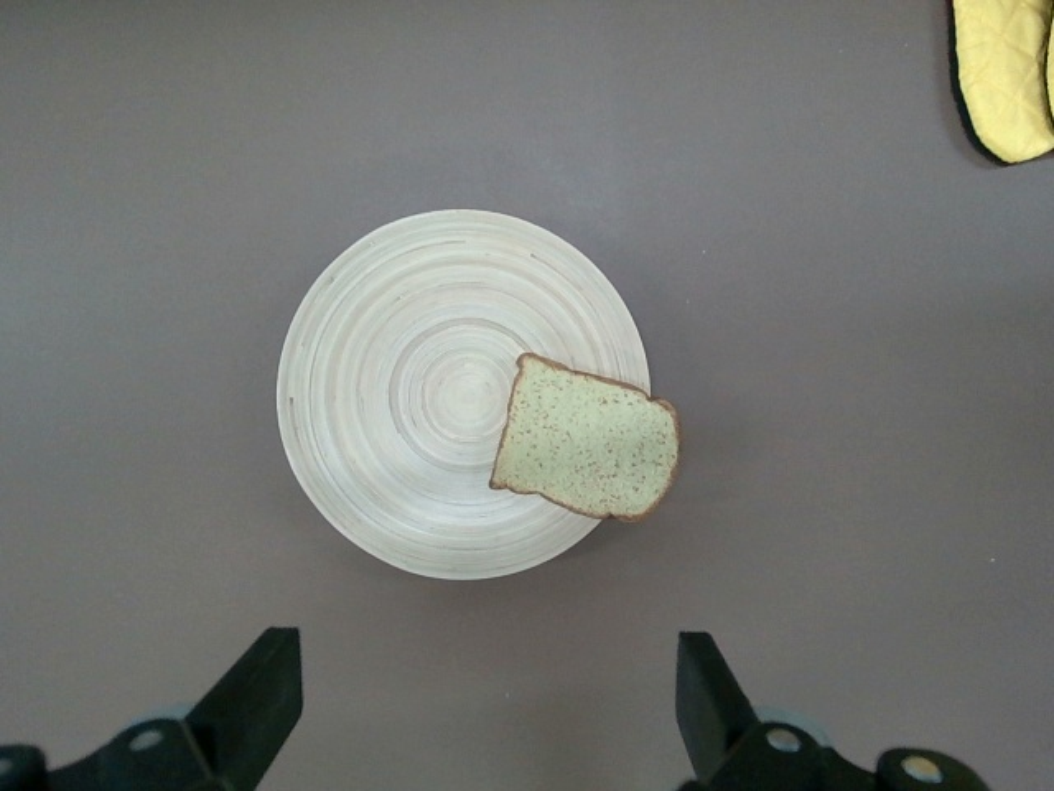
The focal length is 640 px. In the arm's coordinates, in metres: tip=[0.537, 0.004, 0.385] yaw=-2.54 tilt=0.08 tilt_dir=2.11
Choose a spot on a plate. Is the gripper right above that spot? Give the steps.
Plate: at (407, 336)
Going straight down, the gripper lands at: (521, 407)
Error right in the image: about -0.094 m
Error up in the image: about 0.058 m
Image right, in the arm's axes = (cos(yaw), sin(yaw)) = (cos(-2.54), sin(-2.54)) = (-0.824, -0.566)
Image up, in the arm's axes = (-sin(yaw), cos(yaw)) = (0.566, -0.824)
Move = error right * image right + error up * image up = -0.094 * (-0.824, -0.566) + 0.058 * (0.566, -0.824) = (0.110, 0.005) m
Goal = tip + move = (0.537, 0.004) + (0.110, 0.005) = (0.647, 0.009) m
Length of the move = sqrt(0.110^2 + 0.005^2) = 0.110 m
Lined up (within 0.02 m)? 0.110 >= 0.02, so no
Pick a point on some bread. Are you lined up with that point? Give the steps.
Bread: at (590, 444)
Going straight down, the gripper lands at: (521, 407)
Error right in the image: about 0.054 m
Error up in the image: about -0.026 m
Image right, in the arm's axes = (cos(yaw), sin(yaw)) = (cos(-2.54), sin(-2.54)) = (-0.824, -0.566)
Image up, in the arm's axes = (-sin(yaw), cos(yaw)) = (0.566, -0.824)
Move = error right * image right + error up * image up = 0.054 * (-0.824, -0.566) + (-0.026) * (0.566, -0.824) = (-0.059, -0.009) m
Goal = tip + move = (0.537, 0.004) + (-0.059, -0.009) = (0.478, -0.005) m
Length of the move = sqrt((-0.059)^2 + (-0.009)^2) = 0.060 m
Lined up (within 0.02 m)? 0.060 >= 0.02, so no
